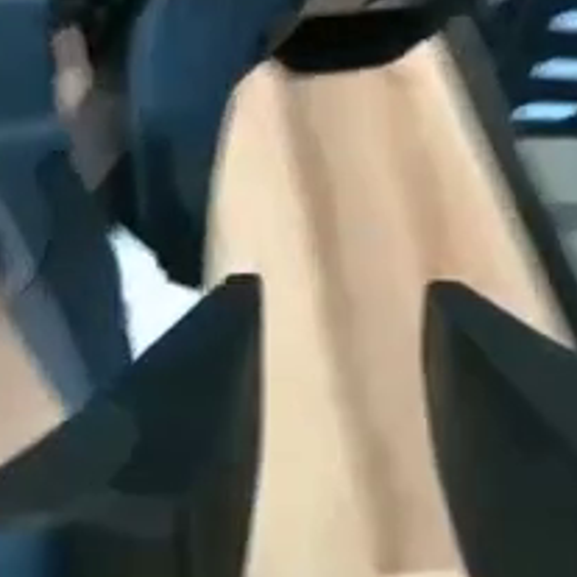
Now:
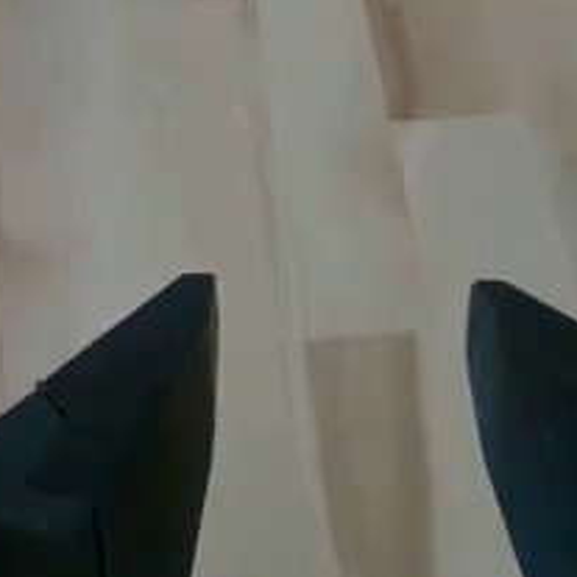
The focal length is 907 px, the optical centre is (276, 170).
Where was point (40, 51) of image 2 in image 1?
hidden
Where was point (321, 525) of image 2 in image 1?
out of view
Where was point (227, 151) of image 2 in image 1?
out of view
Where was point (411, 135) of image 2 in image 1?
out of view
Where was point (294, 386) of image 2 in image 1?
out of view
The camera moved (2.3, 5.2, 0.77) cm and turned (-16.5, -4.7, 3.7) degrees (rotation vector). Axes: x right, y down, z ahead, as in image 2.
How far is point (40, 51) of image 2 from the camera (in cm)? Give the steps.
Match in image 1: hidden, so can't triangulate
Estimated depth: about 29.7 cm
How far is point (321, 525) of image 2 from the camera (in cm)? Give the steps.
Match in image 1: out of view, so can't triangulate
Estimated depth: about 22.6 cm
